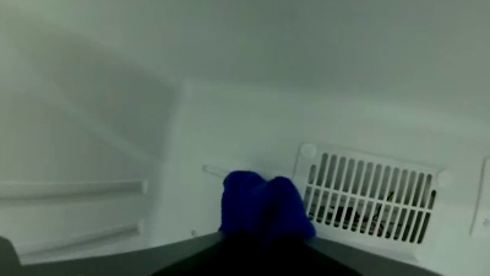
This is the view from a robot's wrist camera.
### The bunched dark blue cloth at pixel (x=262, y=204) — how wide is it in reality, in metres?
roughly 0.037 m

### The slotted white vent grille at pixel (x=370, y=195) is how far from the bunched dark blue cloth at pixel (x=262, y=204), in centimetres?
roughly 6.9 cm

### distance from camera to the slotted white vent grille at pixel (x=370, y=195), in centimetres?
roughly 10.7 cm

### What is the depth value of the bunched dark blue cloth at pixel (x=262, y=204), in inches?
roughly 4.0 in

